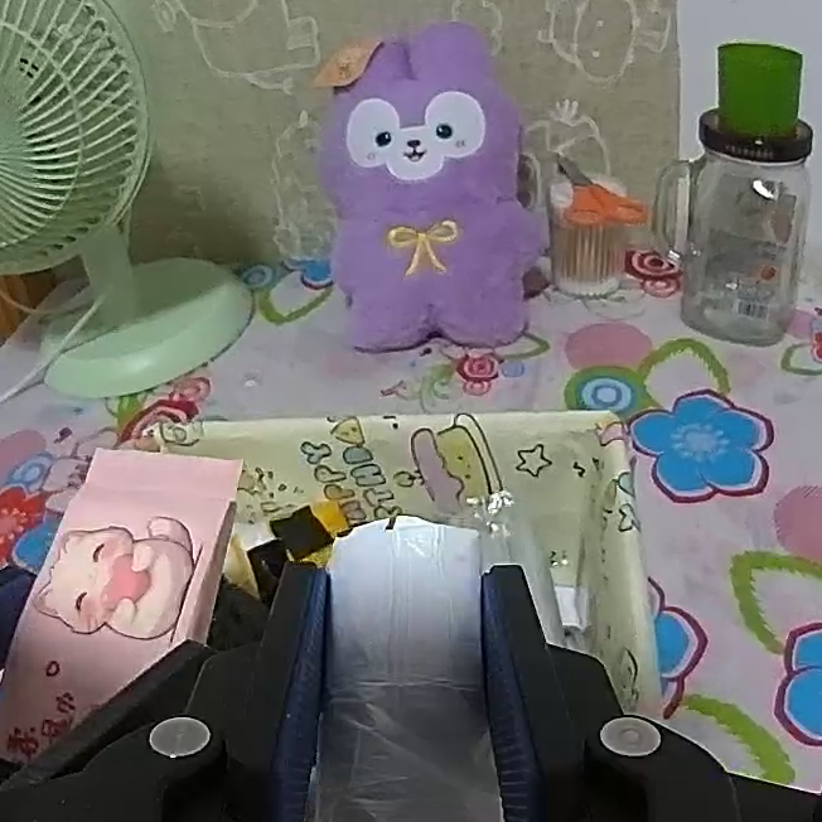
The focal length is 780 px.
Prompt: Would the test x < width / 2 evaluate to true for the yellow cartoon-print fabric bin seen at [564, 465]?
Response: no

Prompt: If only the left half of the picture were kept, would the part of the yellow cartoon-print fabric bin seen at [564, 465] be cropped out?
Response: yes

